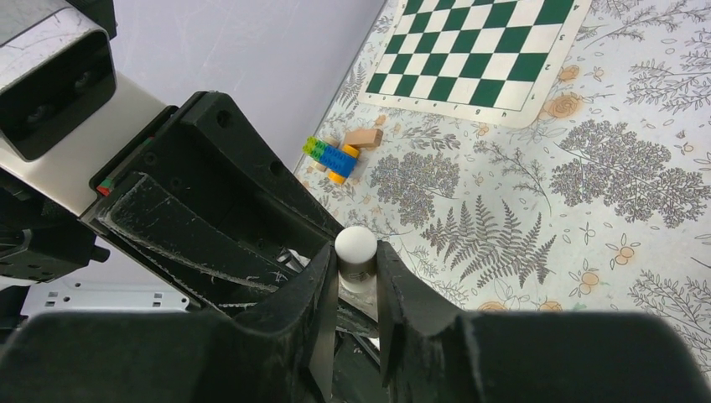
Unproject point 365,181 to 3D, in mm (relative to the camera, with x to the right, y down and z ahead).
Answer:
(11, -37, 562)

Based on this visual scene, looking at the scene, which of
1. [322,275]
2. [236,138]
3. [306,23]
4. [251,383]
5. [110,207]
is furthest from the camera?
[306,23]

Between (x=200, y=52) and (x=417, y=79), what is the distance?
376 mm

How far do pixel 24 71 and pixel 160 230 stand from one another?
6.1cm

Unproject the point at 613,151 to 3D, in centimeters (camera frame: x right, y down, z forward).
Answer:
(23.8, -5.1, 33.6)

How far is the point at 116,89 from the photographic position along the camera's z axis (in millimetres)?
142

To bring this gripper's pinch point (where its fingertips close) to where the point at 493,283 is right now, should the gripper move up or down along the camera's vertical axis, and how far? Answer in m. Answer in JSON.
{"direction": "down", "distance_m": 0.062}

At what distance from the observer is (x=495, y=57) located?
0.46 m

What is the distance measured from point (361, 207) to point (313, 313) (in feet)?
1.55

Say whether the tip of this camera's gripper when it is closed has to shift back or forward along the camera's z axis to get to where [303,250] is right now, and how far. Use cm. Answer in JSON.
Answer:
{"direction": "forward", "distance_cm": 4.9}

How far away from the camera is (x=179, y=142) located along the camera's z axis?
0.15m

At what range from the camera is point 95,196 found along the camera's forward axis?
142mm

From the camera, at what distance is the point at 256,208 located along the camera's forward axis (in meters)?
0.18

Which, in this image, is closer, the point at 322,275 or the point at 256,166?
the point at 322,275

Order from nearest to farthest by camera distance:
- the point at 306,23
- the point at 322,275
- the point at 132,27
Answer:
the point at 322,275 → the point at 132,27 → the point at 306,23

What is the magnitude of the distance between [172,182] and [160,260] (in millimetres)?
33

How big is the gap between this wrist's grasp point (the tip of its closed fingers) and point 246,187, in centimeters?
6.2

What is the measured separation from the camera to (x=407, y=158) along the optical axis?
51.6cm

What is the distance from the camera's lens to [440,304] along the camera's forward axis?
82 millimetres

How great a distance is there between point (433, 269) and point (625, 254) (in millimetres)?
190

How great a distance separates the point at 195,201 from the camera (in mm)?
163

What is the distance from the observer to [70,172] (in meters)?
0.14

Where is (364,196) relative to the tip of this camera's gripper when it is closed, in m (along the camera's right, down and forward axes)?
(0.009, -0.032, 0.403)

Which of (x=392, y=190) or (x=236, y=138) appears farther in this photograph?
(x=392, y=190)

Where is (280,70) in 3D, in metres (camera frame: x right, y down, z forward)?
(-0.155, -0.266, 0.711)

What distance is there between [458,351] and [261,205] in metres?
0.15
